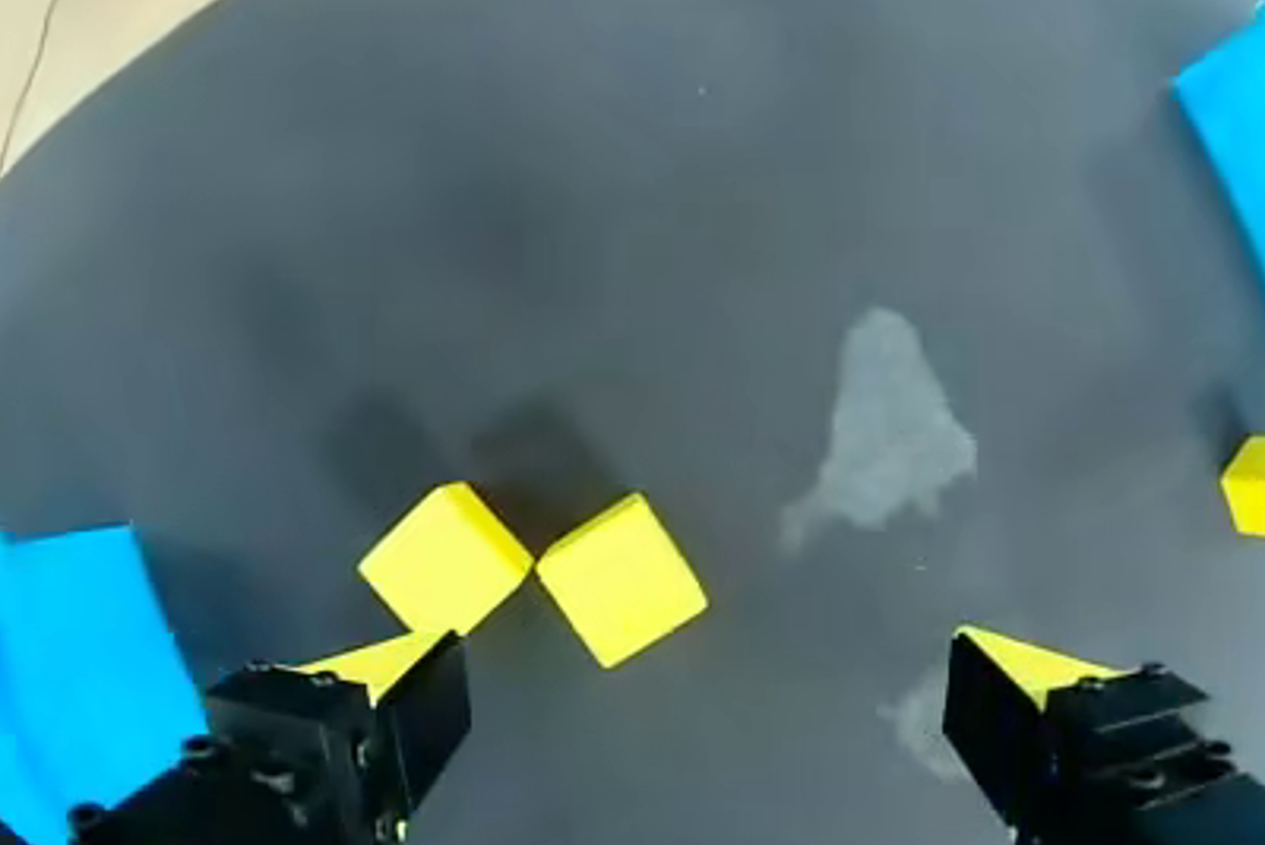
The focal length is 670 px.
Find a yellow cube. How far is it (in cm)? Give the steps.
Location: (621, 583)
Edge pixels: (566, 619), (674, 547)
Apparent span = √((674 - 566)² + (619 - 547)²) = 130 px
True span ≈ 3.1 cm
Depth = focal length · true span / apparent span = 670 · 3.1 / 130 = 16.0 cm
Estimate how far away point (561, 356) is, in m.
0.180
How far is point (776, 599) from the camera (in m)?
0.183
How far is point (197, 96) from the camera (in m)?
0.168
